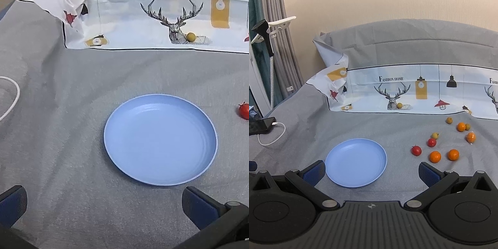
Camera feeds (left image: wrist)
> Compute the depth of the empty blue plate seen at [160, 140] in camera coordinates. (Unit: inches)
~16.2 in.
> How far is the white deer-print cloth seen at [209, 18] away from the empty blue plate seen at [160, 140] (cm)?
~47.9 cm.
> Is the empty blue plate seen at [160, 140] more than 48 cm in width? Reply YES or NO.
NO.
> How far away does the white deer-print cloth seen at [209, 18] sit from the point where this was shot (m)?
~0.631 m.
